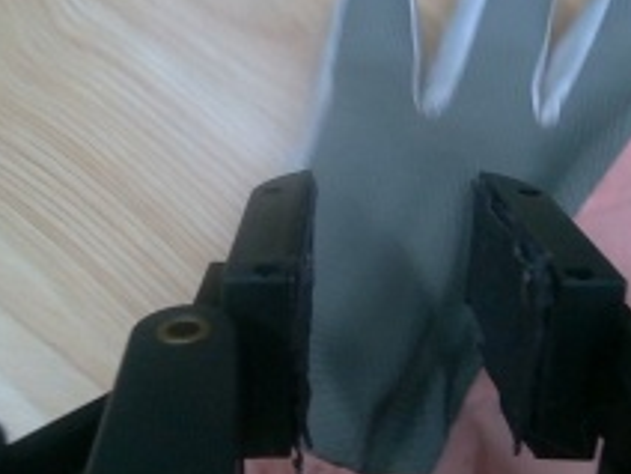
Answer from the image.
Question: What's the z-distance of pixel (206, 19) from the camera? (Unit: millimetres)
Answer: Close to 182 millimetres.

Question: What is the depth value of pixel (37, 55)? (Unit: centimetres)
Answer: The camera is 17.6 centimetres from pixel (37, 55).

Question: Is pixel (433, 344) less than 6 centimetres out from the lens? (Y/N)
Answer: N

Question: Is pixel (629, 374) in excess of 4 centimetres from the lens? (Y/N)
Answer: Y

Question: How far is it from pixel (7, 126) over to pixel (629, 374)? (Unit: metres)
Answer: About 0.158 metres apart.

